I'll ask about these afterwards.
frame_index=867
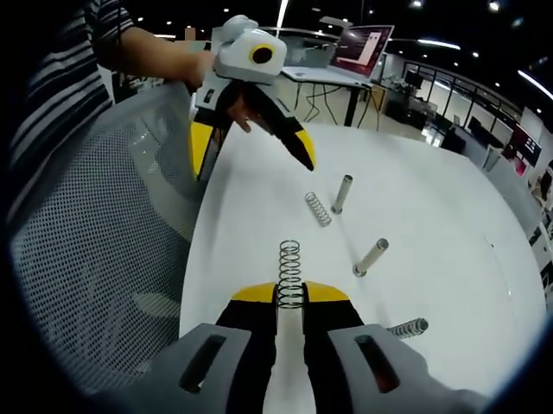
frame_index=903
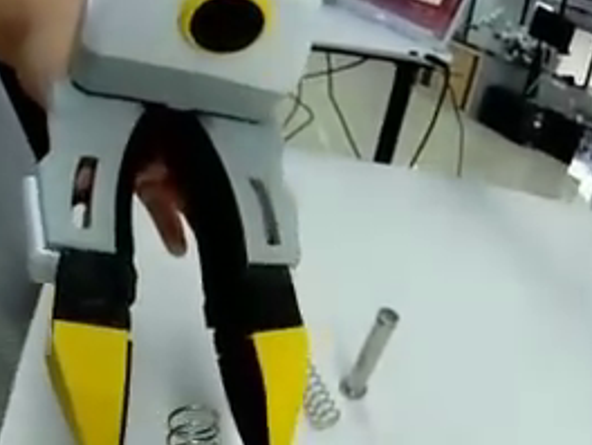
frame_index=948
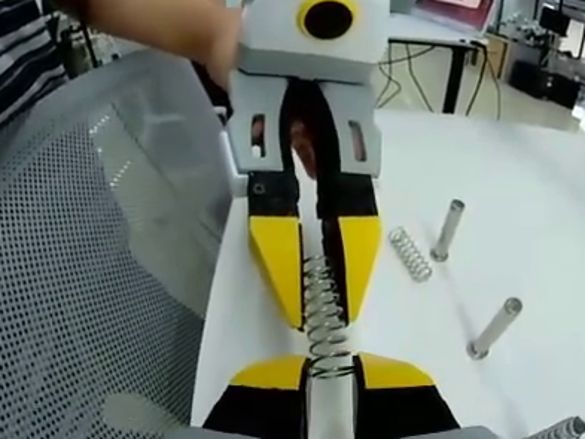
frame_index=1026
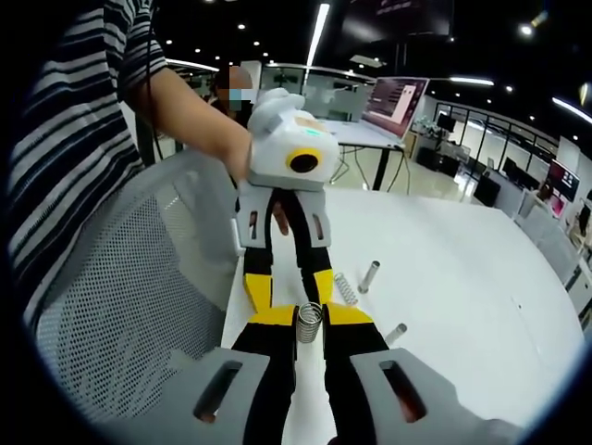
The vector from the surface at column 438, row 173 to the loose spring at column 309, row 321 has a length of 5411 millimeters.
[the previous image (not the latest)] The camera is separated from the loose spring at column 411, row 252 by 248 millimeters.
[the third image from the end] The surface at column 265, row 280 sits 152 millimeters from the camera.
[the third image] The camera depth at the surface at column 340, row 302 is 129 millimeters.
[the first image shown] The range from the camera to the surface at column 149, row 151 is 197 millimeters.
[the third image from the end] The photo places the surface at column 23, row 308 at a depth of 278 millimeters.
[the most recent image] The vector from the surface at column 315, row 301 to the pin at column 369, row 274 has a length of 112 millimeters.
